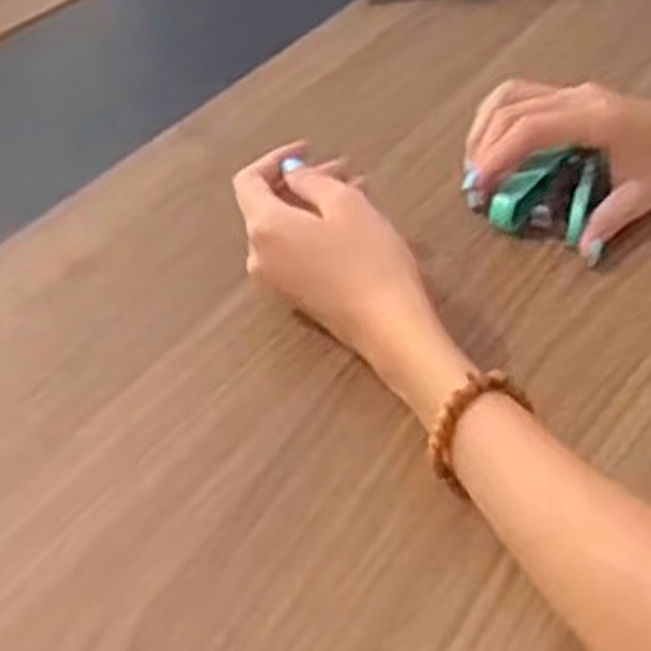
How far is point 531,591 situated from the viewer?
0.407 m

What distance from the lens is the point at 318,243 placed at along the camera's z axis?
1.643 feet

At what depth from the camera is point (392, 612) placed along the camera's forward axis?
0.410 m

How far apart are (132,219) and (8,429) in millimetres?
146

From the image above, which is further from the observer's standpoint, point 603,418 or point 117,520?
point 603,418

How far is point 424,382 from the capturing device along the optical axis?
454 millimetres

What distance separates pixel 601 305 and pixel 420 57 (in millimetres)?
267

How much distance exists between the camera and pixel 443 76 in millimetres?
735

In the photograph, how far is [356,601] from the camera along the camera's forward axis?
1.355 ft

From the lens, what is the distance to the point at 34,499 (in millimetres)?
447

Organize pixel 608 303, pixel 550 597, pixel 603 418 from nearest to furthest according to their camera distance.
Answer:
pixel 550 597 < pixel 603 418 < pixel 608 303

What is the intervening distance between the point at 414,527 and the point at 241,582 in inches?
2.69

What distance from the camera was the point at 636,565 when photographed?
1.224 feet

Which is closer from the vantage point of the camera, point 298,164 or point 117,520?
point 117,520

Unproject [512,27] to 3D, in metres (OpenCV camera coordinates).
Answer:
(0.130, -0.207, 0.816)

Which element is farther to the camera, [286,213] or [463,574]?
[286,213]

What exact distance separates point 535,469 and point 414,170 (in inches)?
10.82

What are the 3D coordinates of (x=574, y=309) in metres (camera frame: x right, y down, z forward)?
(0.118, -0.008, 0.547)

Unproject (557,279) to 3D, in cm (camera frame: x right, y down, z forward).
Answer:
(11.4, -2.3, 56.9)

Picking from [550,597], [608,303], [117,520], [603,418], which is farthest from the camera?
[608,303]

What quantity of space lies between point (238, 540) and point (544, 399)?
15.3 centimetres

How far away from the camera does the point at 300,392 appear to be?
1.616ft

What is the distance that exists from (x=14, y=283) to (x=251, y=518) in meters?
0.177
